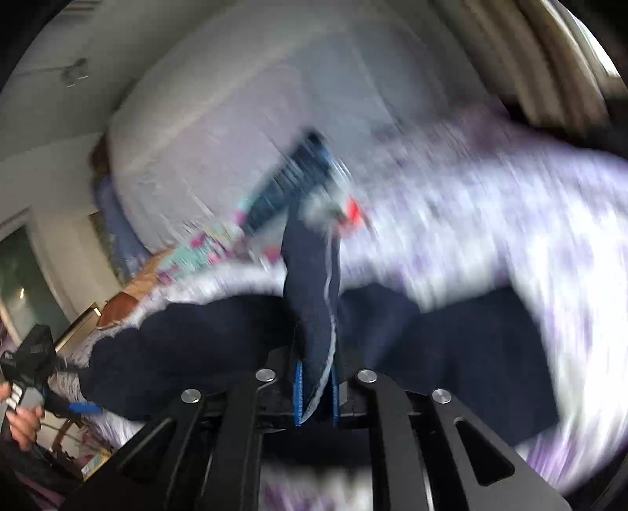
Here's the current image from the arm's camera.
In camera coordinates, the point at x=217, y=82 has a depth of 79.0 centimeters.
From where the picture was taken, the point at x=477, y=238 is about 23.8 centimeters away.
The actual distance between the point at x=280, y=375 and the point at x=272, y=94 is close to 103.9 centimeters.
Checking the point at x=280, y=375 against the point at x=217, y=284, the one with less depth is the point at x=280, y=375.
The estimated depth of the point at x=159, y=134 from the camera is 91.7 centimeters.
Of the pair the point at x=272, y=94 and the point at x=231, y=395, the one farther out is the point at x=272, y=94.
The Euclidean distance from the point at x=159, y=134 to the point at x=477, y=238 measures 137.3 centimeters.
